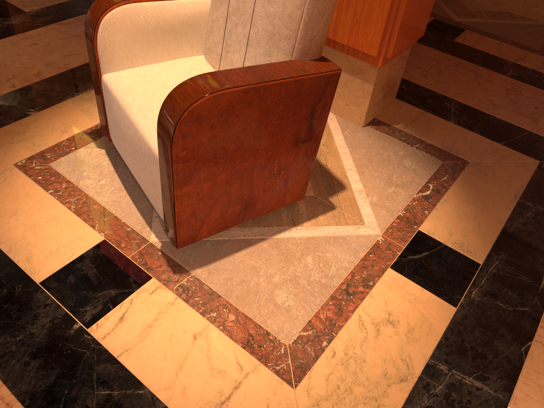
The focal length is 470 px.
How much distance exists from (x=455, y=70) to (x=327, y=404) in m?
2.17

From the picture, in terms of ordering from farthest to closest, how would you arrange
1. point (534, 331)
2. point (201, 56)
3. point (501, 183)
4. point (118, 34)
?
point (501, 183)
point (201, 56)
point (118, 34)
point (534, 331)

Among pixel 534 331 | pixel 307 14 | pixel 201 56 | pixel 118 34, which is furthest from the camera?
pixel 201 56

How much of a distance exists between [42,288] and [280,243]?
0.77 metres

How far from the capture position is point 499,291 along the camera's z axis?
158cm

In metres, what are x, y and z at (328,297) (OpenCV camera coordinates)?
(0.18, 0.36, 1.50)

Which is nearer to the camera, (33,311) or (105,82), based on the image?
(33,311)

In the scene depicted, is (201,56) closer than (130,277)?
No

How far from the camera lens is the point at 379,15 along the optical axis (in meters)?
1.86

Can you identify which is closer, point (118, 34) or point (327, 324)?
point (327, 324)

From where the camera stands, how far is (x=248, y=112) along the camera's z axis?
1.32 metres

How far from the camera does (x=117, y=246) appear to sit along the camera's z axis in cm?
157

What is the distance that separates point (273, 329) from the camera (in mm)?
1392

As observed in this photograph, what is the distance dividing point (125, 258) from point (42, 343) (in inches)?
13.6

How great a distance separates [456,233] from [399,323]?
19.5 inches

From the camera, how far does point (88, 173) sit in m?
1.81

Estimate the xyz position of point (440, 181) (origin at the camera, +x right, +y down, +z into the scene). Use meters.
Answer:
(0.71, -0.01, 1.98)

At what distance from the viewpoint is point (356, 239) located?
1.69 m

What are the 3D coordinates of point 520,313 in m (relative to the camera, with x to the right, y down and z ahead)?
(0.80, 0.41, 1.52)

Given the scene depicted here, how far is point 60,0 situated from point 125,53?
1.67 meters

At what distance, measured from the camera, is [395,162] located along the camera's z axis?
2051mm

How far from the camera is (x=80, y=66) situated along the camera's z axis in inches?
94.4

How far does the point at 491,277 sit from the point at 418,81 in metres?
1.35
